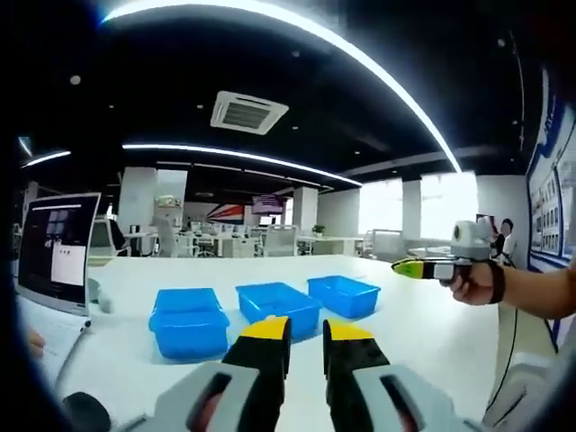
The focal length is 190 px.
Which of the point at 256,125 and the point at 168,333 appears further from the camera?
the point at 256,125

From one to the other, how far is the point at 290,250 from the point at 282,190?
9.907 ft

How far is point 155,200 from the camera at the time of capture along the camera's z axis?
9.726 ft

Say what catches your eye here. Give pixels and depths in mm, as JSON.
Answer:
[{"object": "tabletop", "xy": [432, 333], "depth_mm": 270}]

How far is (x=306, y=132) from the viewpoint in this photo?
293.1cm

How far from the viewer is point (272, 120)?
7.672ft

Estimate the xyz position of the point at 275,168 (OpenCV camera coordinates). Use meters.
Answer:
(-0.671, -1.693, 4.718)

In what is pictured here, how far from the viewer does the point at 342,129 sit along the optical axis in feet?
8.993

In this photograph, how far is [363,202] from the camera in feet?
17.512

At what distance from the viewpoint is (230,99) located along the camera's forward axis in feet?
5.789

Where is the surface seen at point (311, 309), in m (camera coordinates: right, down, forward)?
(0.018, 0.134, 0.319)

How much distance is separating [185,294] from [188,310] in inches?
1.36

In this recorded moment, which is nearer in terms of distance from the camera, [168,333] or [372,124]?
[168,333]

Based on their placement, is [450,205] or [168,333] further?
[450,205]

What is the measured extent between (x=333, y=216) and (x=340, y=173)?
4.623 feet

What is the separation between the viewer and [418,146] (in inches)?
114.04

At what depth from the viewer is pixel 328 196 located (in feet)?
19.403

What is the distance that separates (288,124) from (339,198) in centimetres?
334.4
